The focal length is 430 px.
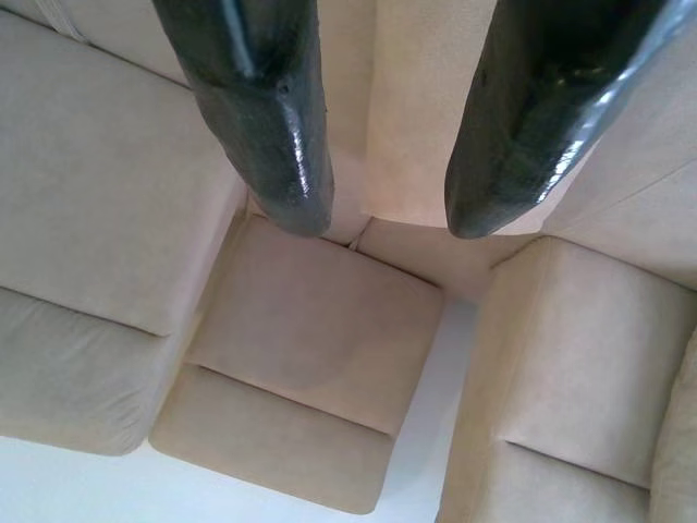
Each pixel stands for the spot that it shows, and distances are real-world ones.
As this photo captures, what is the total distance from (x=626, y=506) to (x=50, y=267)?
3.607 ft

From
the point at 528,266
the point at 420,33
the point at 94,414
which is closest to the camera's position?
the point at 420,33

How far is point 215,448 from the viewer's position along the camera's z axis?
100.4 centimetres

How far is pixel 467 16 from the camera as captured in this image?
0.35 metres

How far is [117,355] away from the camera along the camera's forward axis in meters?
0.66

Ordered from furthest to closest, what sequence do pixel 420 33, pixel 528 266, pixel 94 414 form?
pixel 528 266
pixel 94 414
pixel 420 33

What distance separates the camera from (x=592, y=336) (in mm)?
840

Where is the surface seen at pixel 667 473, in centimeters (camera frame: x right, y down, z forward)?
(59.4, 39.1, 82.1)

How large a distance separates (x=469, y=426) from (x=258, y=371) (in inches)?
19.50

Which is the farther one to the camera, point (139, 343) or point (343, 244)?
point (343, 244)

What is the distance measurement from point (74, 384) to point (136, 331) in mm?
111

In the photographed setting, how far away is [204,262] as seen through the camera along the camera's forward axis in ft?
2.40

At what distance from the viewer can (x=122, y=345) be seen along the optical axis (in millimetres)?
668

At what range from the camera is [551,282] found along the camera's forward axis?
2.758ft

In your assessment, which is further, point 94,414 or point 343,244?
point 343,244

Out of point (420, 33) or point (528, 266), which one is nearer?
point (420, 33)

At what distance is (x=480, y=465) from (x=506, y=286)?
1.171 ft

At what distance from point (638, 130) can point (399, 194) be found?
31.5cm

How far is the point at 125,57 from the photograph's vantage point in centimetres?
68.5

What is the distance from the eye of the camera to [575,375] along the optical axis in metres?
0.83

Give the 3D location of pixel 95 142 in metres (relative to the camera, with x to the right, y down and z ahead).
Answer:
(-0.391, -0.189, 0.663)

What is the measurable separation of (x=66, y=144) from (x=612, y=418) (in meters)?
1.07

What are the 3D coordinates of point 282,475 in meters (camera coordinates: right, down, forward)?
(-0.163, 0.496, 1.030)
